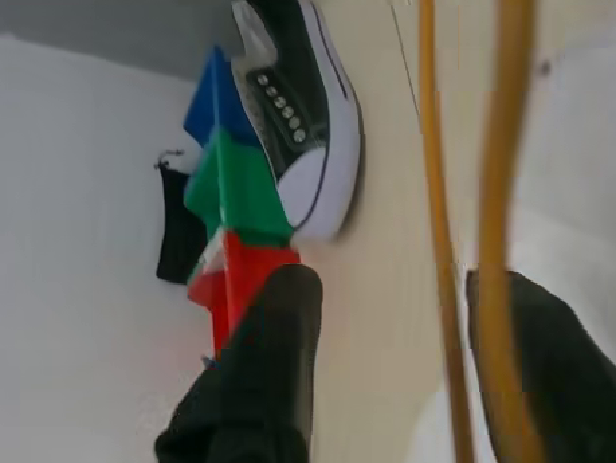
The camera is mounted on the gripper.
How far back is pixel (291, 200) relative to pixel (572, 336), as seen by the camera? Round it. 36 centimeters
How far back is pixel (404, 236) relative to pixel (561, 350), as seen by the camera? Round it. 29 centimeters
How far back is pixel (344, 169) relative to pixel (525, 199), as seen by the camera? Round it. 17 centimeters
What's the distance to pixel (409, 79) from the camera position? Round it. 38 centimeters
